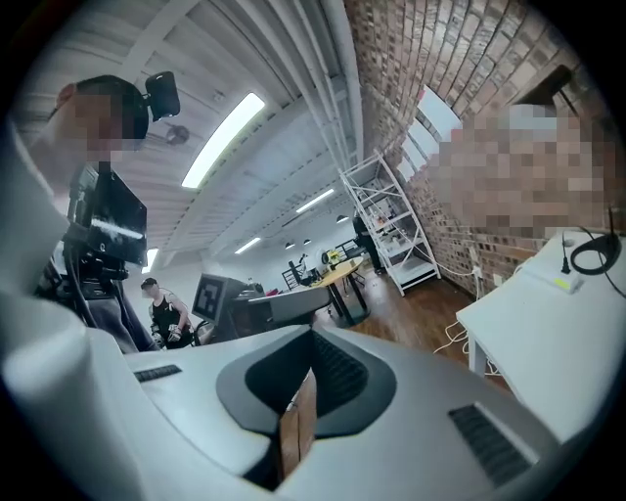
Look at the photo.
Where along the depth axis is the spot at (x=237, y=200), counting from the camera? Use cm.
The depth is 297.6 cm.

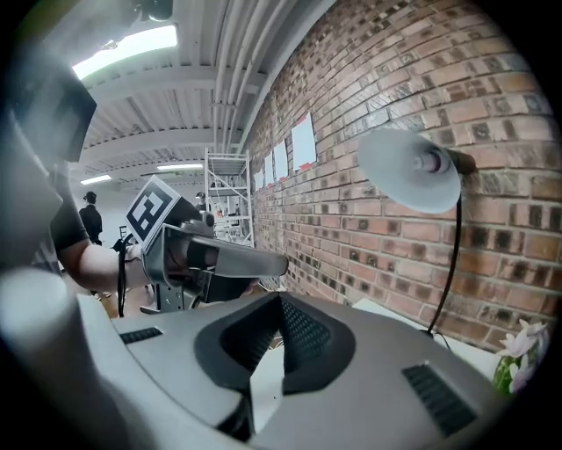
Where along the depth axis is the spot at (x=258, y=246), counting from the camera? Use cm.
The depth is 172.3 cm.

